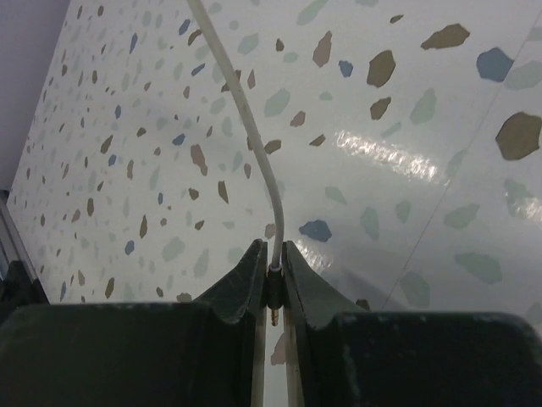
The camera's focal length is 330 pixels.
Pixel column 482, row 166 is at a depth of 5.3 inches.
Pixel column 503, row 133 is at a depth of 5.2 inches.
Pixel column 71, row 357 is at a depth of 1.2 inches.
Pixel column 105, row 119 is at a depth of 14.0 inches.
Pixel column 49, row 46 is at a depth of 20.3 inches.
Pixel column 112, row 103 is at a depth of 13.8 inches.
